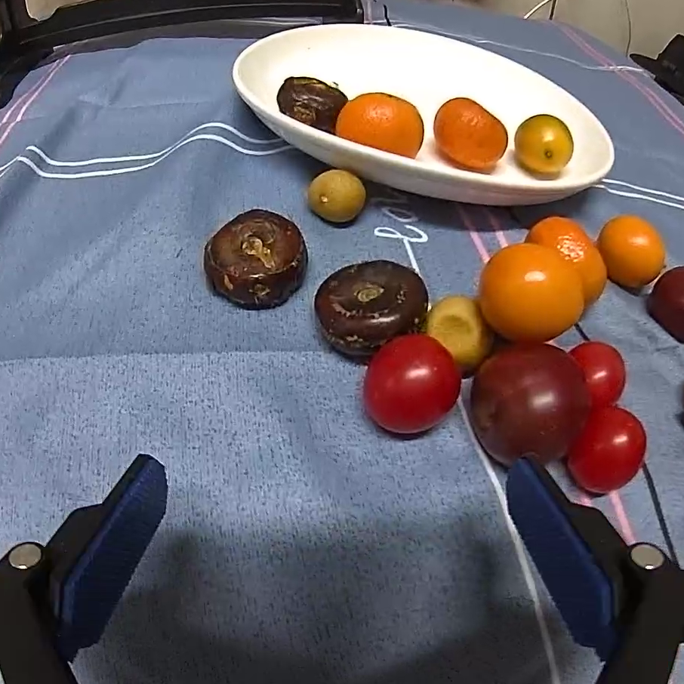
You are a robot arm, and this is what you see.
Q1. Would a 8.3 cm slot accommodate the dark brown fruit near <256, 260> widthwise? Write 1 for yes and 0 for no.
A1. 1

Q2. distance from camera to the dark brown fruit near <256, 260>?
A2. around 17.5 cm

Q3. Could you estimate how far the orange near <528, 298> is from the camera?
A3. around 13.7 cm

